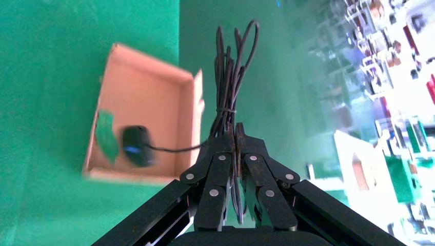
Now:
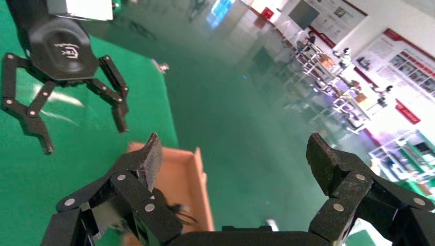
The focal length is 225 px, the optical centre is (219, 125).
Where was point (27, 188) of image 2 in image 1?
out of view
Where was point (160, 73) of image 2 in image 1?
out of view
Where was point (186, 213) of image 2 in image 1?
[170, 144]
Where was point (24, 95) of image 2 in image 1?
out of view
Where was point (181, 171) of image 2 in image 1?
[174, 94]
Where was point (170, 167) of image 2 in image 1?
[161, 87]
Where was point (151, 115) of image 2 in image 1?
[151, 14]
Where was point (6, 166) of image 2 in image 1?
out of view
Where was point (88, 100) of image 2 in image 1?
out of view
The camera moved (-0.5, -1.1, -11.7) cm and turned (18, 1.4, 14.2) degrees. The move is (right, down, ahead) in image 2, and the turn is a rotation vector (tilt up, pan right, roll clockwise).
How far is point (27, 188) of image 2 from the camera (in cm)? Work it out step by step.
Match in image 1: out of view, so can't triangulate
Depth ~ 39.0 cm
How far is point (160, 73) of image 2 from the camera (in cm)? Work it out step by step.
Match in image 1: out of view, so can't triangulate
Depth ~ 89.7 cm
